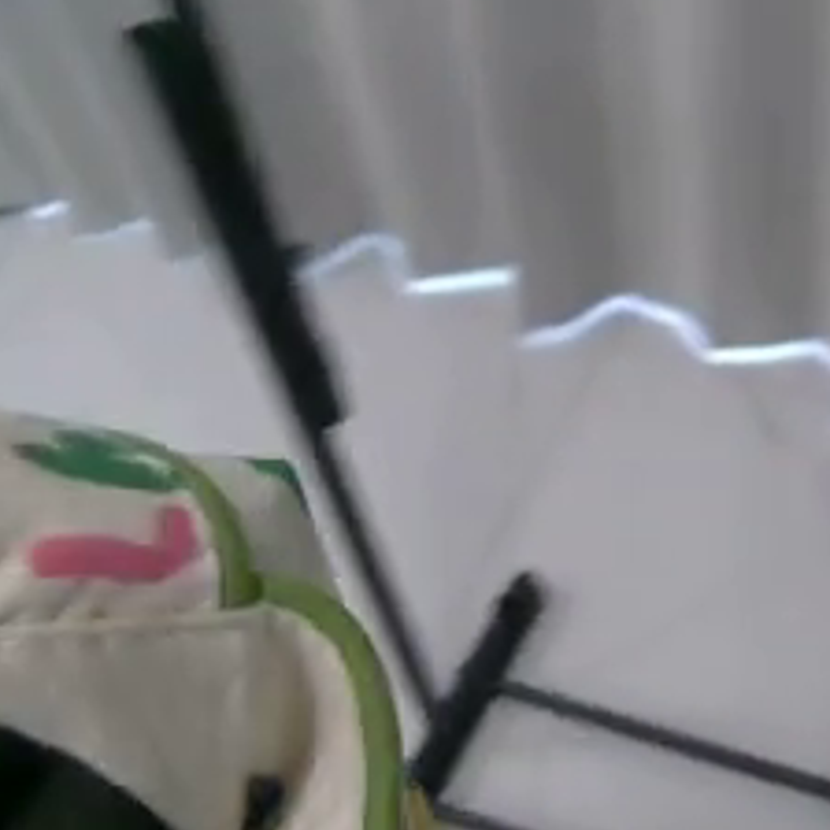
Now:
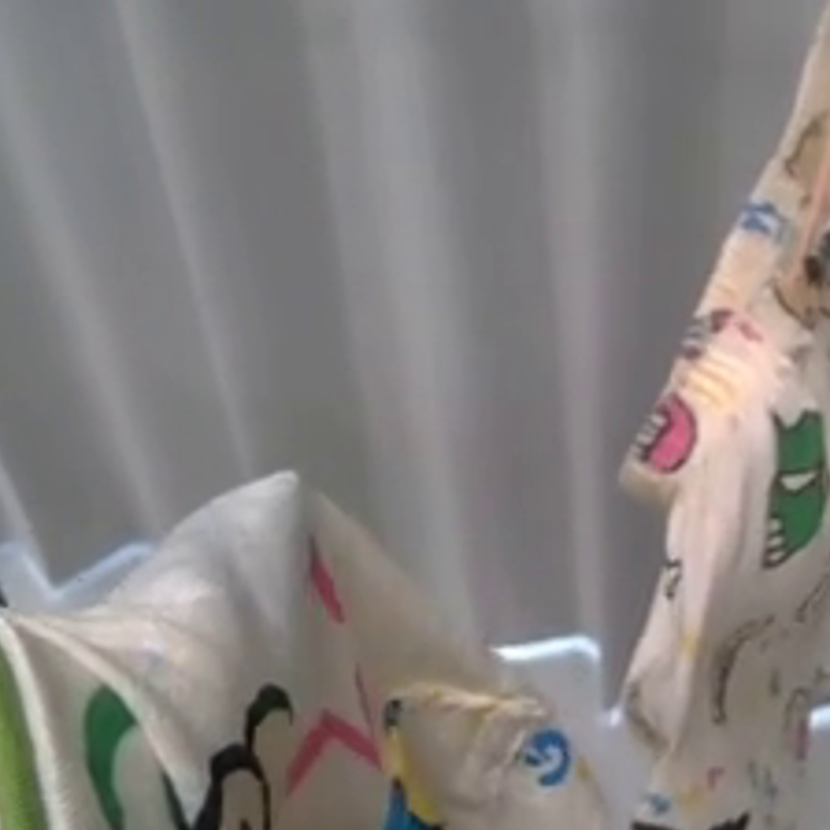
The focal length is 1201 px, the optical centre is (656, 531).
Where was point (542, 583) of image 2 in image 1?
[782, 278]
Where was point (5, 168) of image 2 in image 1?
out of view
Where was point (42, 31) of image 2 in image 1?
out of view
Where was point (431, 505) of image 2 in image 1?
[672, 186]
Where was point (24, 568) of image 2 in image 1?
hidden
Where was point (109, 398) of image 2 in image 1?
[347, 64]
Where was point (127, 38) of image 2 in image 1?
out of view
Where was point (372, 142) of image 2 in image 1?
out of view
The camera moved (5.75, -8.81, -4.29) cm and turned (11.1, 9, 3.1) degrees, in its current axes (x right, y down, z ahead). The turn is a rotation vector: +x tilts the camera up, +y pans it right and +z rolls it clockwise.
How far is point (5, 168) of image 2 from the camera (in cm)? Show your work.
In image 1: out of view, so can't triangulate
Depth by eye ≈ 124.5 cm
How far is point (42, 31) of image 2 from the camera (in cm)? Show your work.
In image 1: out of view, so can't triangulate
Depth by eye ≈ 113.1 cm
